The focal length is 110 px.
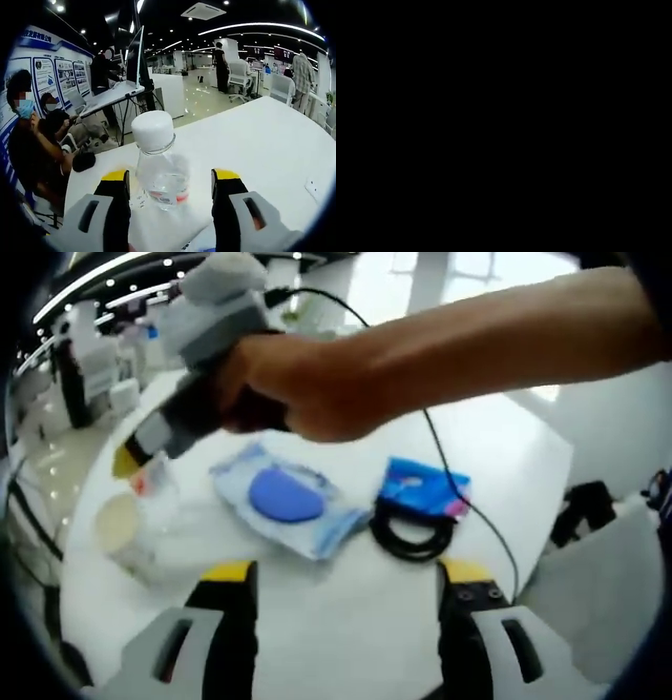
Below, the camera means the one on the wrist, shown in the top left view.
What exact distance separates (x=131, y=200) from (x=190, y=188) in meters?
0.12

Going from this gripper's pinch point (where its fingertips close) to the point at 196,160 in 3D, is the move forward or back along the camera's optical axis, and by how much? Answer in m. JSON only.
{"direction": "forward", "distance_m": 0.121}

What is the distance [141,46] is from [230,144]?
422 mm

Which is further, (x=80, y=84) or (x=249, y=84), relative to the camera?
(x=80, y=84)

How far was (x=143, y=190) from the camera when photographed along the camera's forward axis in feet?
0.63

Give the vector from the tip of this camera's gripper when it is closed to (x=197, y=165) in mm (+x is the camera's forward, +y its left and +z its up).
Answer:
(105, -51, -39)

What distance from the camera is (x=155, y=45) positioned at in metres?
4.32

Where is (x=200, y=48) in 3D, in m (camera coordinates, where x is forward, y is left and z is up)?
(4.604, -1.587, 3.875)

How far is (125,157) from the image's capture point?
283 millimetres

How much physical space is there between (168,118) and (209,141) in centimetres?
25.2

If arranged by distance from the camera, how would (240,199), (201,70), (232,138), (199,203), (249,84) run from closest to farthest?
(240,199) < (199,203) < (232,138) < (249,84) < (201,70)

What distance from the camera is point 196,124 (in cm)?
38.1

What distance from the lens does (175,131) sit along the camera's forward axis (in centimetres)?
36.2

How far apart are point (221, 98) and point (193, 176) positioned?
2.90 m

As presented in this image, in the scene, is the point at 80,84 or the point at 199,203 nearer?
the point at 199,203

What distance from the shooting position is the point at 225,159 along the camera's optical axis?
233 millimetres

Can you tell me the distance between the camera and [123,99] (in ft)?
1.18

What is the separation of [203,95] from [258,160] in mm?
3040

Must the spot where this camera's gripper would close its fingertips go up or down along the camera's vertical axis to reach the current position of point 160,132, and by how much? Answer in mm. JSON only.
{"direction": "up", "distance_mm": 49}

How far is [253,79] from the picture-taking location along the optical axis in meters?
2.24

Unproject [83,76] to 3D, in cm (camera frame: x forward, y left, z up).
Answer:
(272.0, 298.9, 162.9)

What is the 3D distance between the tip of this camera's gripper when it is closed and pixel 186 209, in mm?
97

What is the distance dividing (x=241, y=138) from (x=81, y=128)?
1.52 metres

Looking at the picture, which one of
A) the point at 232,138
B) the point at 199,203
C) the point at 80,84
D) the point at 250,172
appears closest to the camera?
the point at 199,203

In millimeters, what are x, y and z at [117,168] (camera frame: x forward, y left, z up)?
(247, 136, -115)

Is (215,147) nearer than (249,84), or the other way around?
(215,147)

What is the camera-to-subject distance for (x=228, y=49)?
13.190ft
